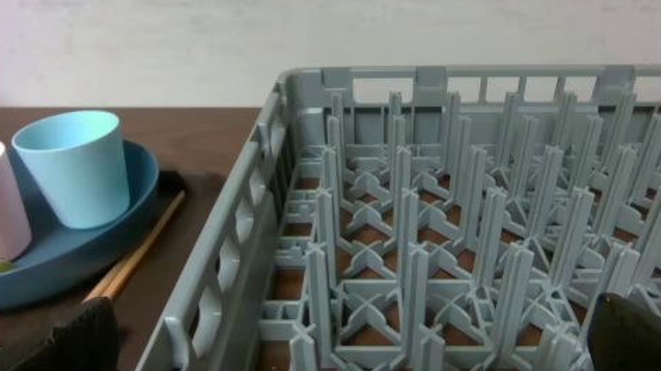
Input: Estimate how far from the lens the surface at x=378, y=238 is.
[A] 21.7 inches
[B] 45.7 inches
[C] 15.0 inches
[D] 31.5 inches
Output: [C]
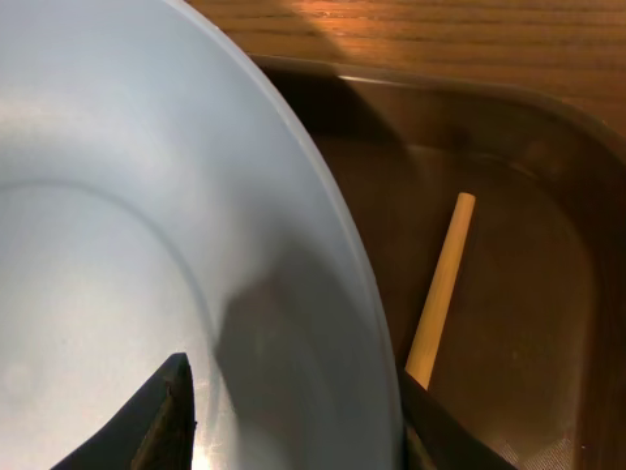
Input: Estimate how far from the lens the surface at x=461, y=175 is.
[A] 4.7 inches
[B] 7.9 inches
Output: [A]
